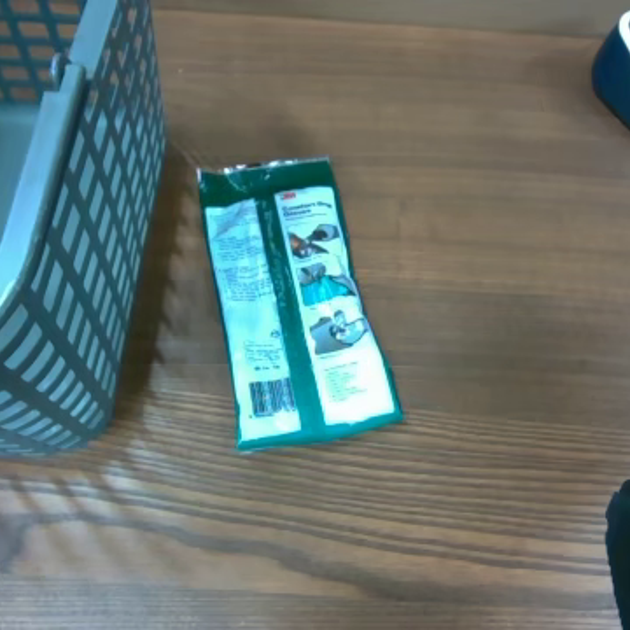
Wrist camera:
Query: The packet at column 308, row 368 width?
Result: 12.3 cm
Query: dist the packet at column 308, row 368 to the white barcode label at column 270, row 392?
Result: 3.9 cm
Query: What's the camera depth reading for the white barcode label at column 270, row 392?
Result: 47.2 cm
